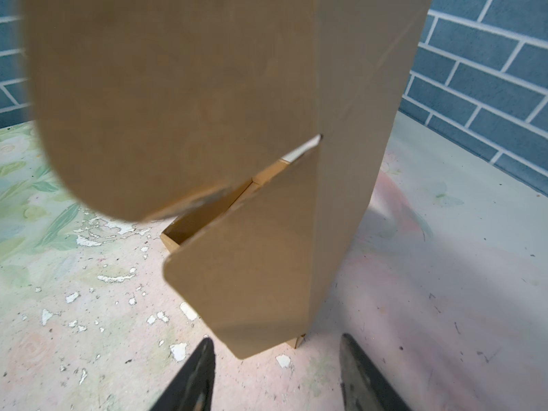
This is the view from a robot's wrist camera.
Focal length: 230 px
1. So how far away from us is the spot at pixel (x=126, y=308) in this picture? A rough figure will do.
The camera is 23 centimeters from the spot at pixel (x=126, y=308).
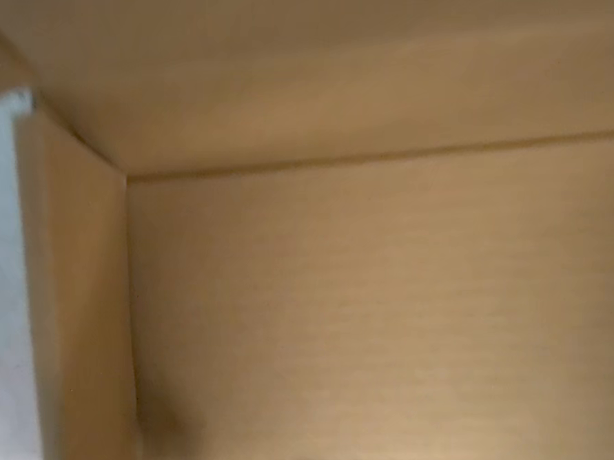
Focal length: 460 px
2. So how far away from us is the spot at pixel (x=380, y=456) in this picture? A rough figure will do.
The camera is 12 centimeters from the spot at pixel (x=380, y=456).
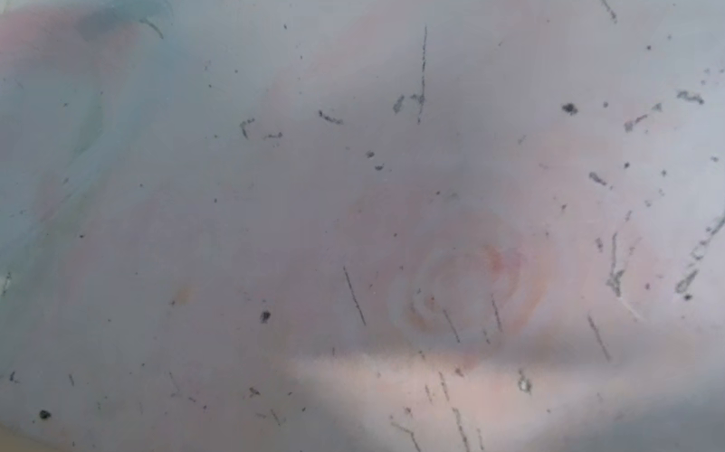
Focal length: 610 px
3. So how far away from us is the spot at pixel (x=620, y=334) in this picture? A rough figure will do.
The camera is 13 centimeters from the spot at pixel (x=620, y=334).
